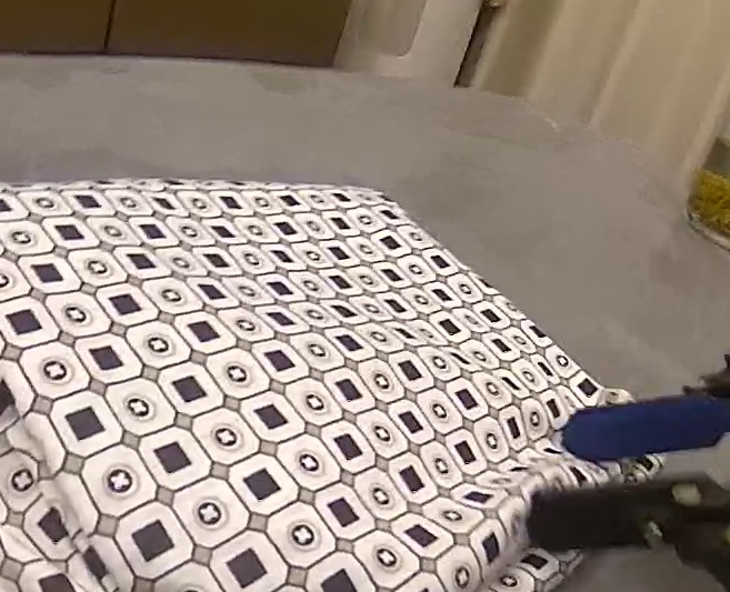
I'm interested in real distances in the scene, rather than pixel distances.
pixel (616, 98)–pixel (23, 20) distance ... 132 cm
depth of pixel (616, 98) ... 191 cm
straight-line distance pixel (599, 212) to pixel (626, 4) ... 154 cm
pixel (626, 4) vs pixel (225, 106) farther ... pixel (626, 4)
pixel (728, 66) distance from lens ... 172 cm
pixel (23, 20) depth estimate ... 137 cm
